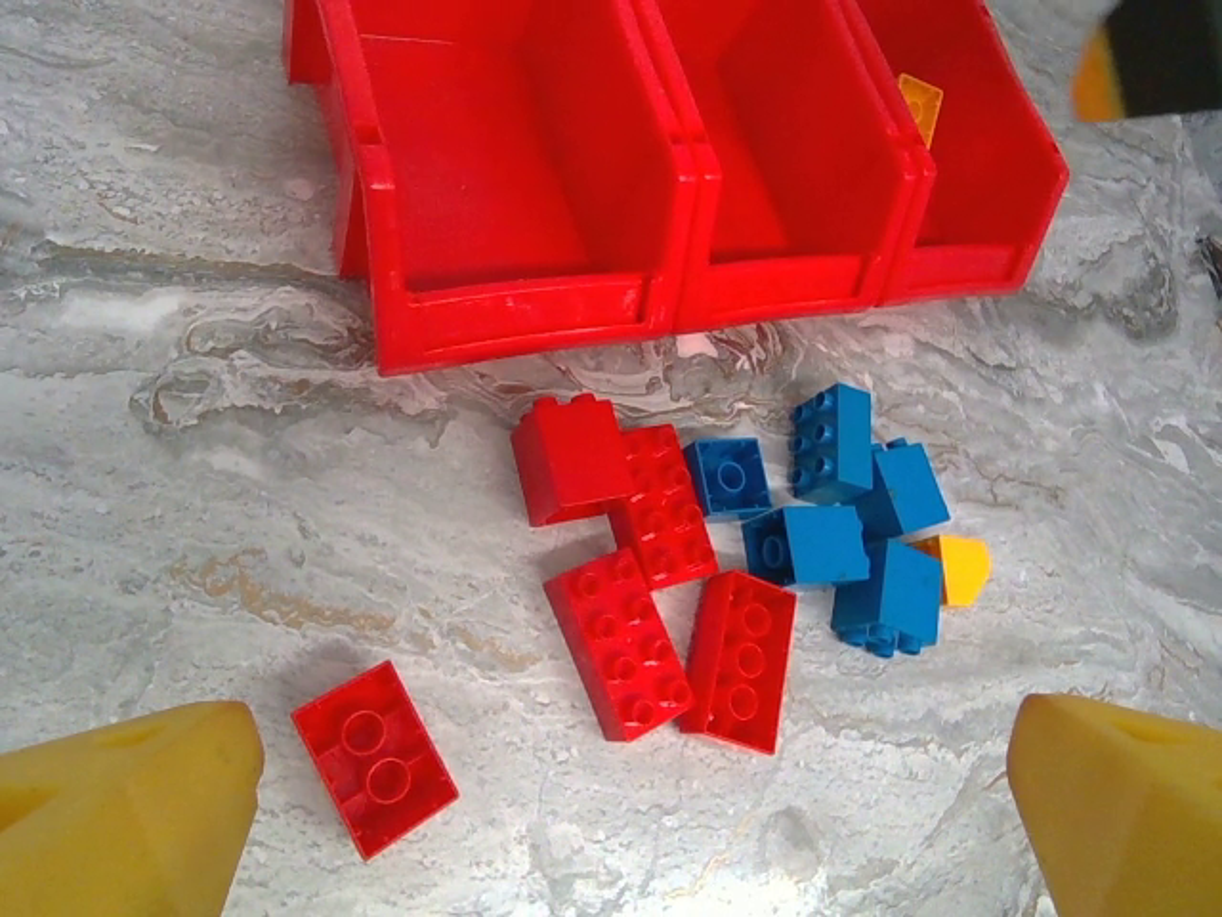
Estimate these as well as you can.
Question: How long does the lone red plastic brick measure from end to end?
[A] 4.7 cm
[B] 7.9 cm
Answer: A

